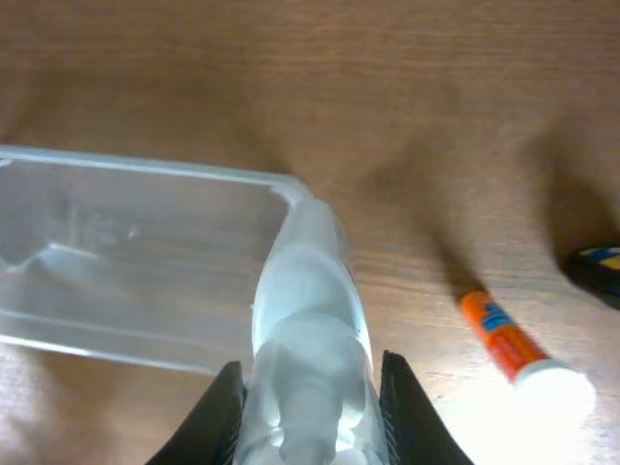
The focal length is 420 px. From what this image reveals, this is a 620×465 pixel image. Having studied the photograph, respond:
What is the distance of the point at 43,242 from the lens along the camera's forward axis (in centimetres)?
37.0

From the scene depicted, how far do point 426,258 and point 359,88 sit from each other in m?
0.146

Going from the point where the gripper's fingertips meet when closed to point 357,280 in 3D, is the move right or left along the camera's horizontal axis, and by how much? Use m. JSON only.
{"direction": "right", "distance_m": 0.044}

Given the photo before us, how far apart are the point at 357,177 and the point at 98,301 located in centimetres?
25.9

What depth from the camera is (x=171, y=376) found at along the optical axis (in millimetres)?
386

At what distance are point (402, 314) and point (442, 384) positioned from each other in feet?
0.237

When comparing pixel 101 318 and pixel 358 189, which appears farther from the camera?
pixel 101 318

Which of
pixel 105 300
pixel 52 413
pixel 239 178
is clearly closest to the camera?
pixel 239 178

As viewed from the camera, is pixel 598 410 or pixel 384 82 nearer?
pixel 384 82

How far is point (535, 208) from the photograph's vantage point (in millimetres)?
332

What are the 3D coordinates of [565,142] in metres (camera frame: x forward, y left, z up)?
(0.322, -0.191, 0.068)

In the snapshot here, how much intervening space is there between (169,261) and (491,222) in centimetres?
27.0

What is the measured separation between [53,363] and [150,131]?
0.248 m

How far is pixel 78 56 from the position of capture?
0.338 m

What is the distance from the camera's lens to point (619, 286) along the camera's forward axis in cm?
27.7

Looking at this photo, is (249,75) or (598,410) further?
(598,410)

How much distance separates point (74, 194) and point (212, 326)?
0.556 feet

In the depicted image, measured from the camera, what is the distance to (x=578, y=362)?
0.353m

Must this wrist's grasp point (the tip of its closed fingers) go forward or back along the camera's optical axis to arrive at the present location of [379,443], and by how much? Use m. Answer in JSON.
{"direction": "back", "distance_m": 0.033}

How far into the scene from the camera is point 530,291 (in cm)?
34.5

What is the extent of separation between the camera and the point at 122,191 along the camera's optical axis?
355mm

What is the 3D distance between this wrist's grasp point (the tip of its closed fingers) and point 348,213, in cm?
25.7

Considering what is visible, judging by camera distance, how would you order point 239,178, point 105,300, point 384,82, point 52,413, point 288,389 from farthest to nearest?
point 52,413
point 105,300
point 239,178
point 384,82
point 288,389

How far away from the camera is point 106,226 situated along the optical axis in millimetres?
362

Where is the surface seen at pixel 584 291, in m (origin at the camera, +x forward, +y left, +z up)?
(0.342, -0.218, -0.047)

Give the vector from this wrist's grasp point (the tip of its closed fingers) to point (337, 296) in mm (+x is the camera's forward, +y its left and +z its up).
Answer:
(5, -11, 19)

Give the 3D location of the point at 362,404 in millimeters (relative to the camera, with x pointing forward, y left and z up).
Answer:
(72, -9, -29)
